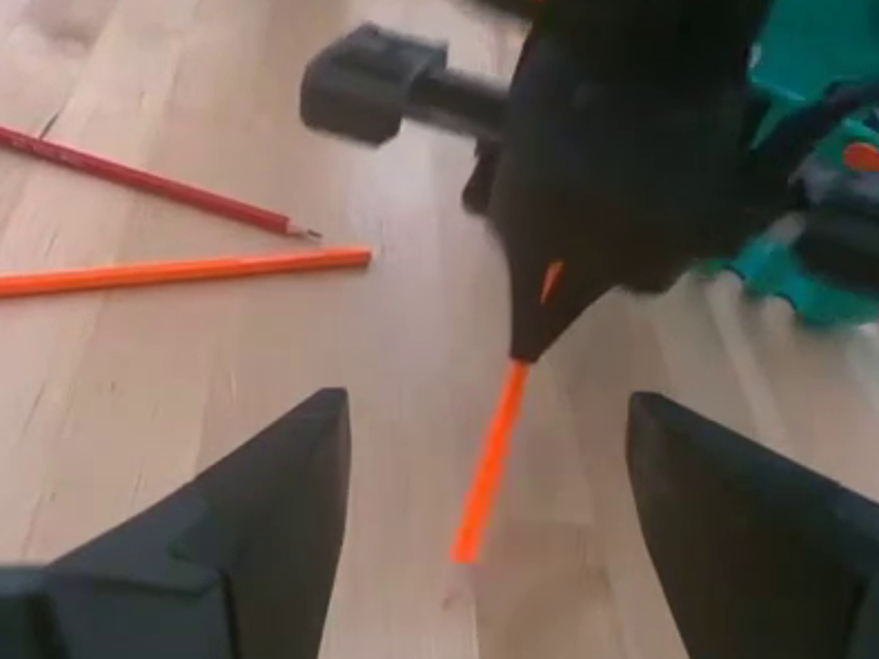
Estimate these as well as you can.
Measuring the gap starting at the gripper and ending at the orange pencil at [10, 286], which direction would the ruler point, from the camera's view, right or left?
left
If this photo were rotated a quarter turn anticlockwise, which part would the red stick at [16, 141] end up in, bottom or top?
bottom
